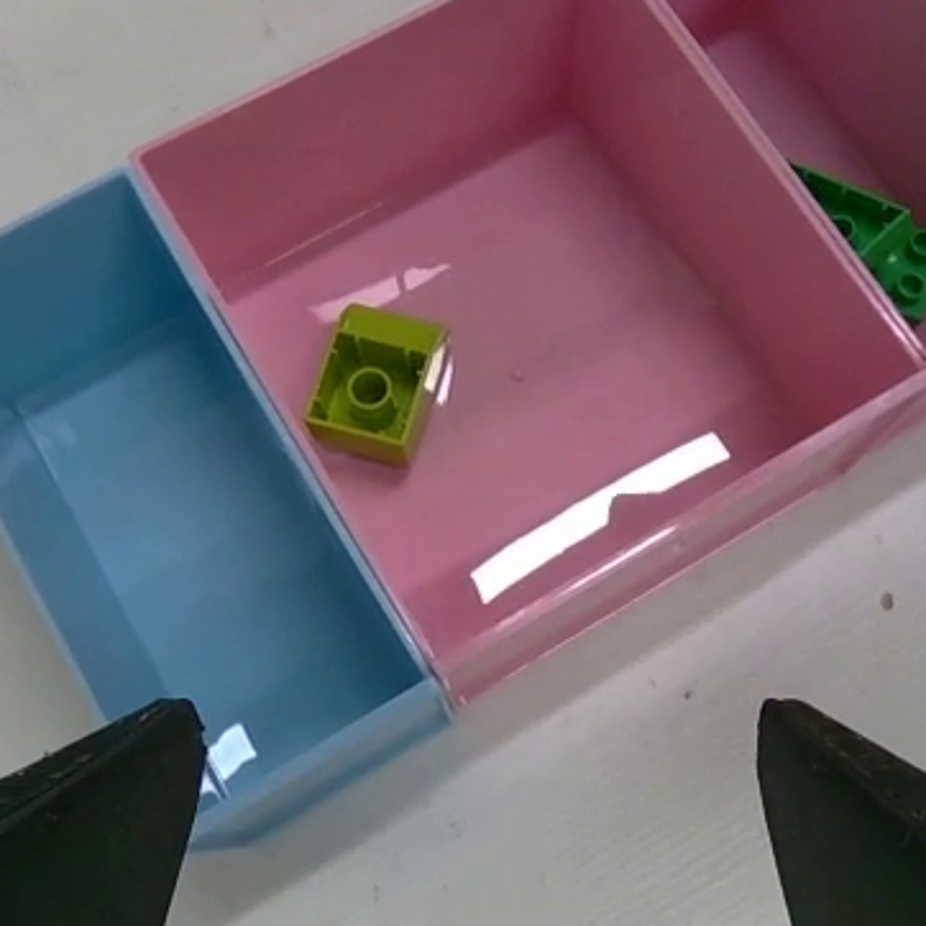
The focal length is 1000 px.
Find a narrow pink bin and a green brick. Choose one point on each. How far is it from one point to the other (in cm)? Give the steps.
Narrow pink bin: at (523, 170), depth ≈ 34.3 cm
Green brick: at (387, 356), depth ≈ 30.7 cm
Offset across the image ≈ 8.5 cm
Depth offset = 34.3 - 30.7 = 3.6 cm
Straight-line distance = √(offset across the image² + depth offset²) = √(8.5² + 3.6²) = 9.2 cm
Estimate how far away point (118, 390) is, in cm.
32.5
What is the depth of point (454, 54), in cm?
29.5
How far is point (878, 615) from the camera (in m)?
0.314
